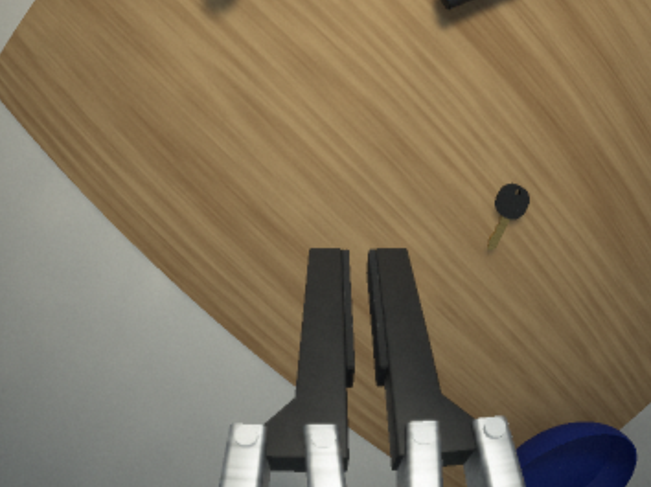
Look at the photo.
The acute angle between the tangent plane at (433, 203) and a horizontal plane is 0 deg.
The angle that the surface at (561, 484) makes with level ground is 0 deg.
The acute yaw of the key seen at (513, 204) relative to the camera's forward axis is 17 deg.
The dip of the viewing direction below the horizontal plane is 71 deg.
